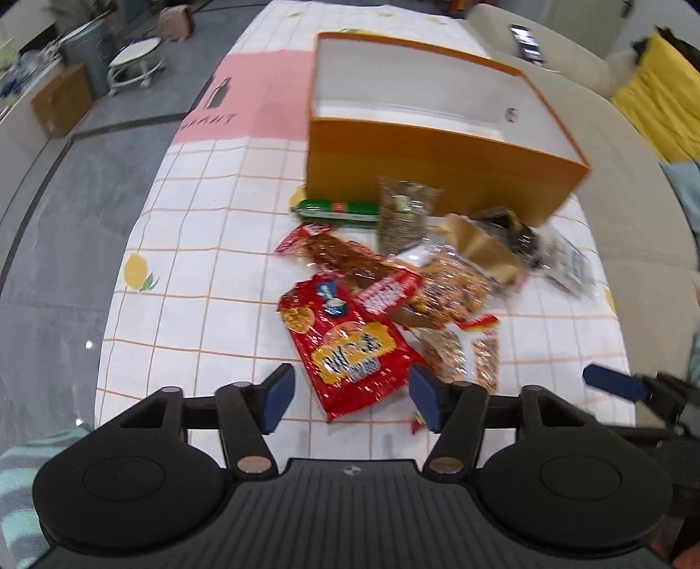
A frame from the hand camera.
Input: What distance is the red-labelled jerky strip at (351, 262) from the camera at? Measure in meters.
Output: 0.284 m, roughly.
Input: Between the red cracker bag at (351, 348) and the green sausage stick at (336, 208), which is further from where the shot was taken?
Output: The green sausage stick lies farther out.
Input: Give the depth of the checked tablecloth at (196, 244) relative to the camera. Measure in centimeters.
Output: I'd estimate 29.7 cm.
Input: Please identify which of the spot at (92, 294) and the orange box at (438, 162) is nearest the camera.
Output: Looks like the orange box at (438, 162).
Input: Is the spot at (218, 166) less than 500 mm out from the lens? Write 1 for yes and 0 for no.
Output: 1
